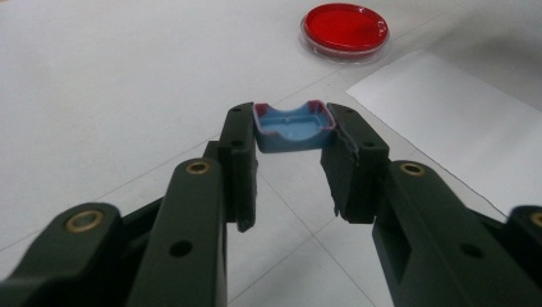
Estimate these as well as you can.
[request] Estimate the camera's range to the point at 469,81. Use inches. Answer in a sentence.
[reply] The camera sees the point at 469,81 at a depth of 9.1 in.
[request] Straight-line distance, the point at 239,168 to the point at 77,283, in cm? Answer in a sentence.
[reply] From the point at 239,168 to the point at 77,283 it is 4.1 cm.
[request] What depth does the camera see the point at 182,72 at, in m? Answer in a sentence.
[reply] From the viewpoint of this photo, the point at 182,72 is 0.230 m away.
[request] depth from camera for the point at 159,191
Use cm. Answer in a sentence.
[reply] Along the camera's viewing axis, the point at 159,191 is 16.5 cm out.
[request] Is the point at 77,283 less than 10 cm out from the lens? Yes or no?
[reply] yes
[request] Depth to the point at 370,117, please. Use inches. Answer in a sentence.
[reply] The camera is separated from the point at 370,117 by 8.0 in.
